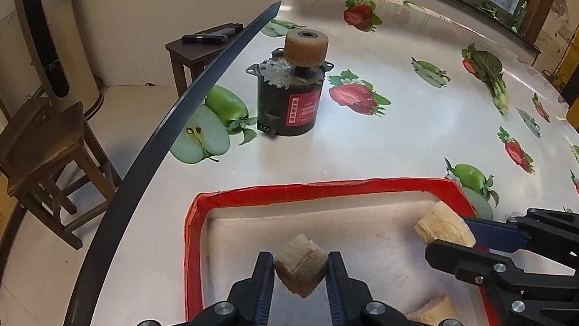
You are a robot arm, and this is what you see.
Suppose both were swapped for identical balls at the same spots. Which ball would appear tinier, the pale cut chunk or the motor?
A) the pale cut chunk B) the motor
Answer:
B) the motor
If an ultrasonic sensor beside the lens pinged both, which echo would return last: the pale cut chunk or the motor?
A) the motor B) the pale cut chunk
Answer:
A) the motor
